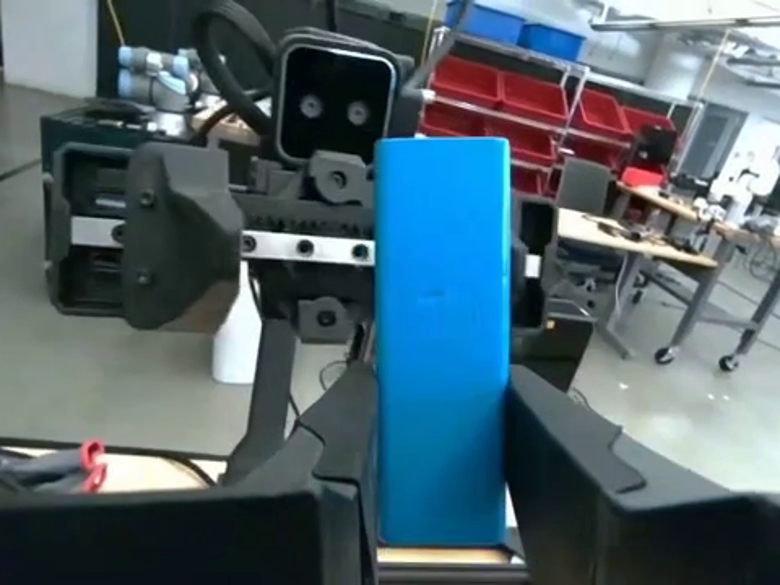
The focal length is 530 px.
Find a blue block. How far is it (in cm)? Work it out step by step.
Position in the image: (439, 325)
Edge pixels: (443, 138), (443, 543)
Apparent size = 543 − 138 = 405 px
Real size ≈ 7.4 cm
Depth = focal length × real size / apparent size = 530 × 7.4 / 405 = 9.7 cm
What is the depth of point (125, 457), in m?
0.70
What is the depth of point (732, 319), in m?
3.61
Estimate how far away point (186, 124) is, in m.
2.35
